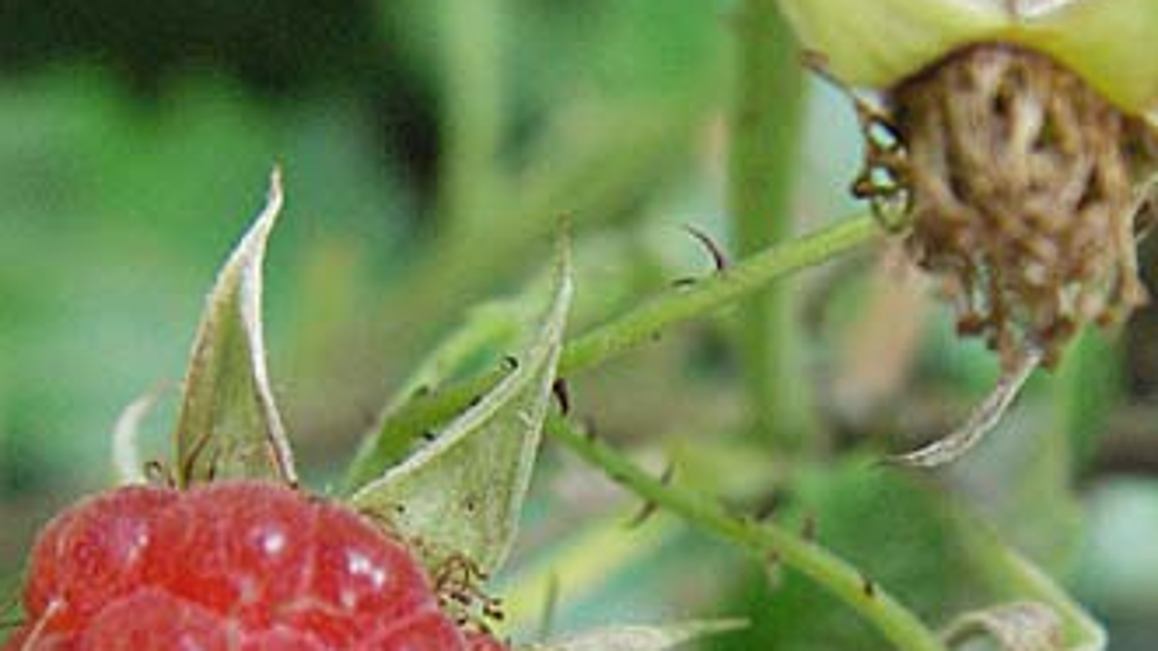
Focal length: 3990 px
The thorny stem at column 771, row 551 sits 10.6 centimeters from the camera.
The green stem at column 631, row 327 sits 9.9 centimeters from the camera.
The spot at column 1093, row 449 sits 13.2 centimeters from the camera.
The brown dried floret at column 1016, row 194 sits 9.8 centimeters from the camera.
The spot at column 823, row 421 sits 13.3 centimeters from the camera.
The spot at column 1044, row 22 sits 9.7 centimeters from the camera.
